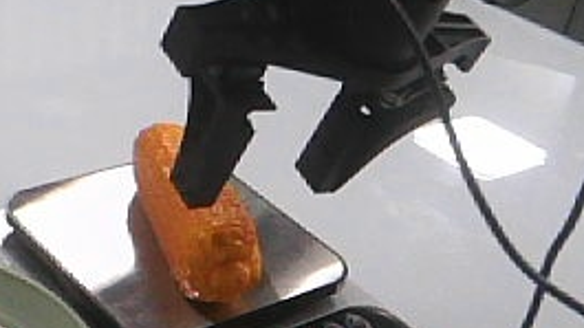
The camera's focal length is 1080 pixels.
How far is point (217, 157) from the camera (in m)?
0.454
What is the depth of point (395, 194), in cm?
69.3
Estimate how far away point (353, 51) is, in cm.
41.1
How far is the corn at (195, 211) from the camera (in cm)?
51.0
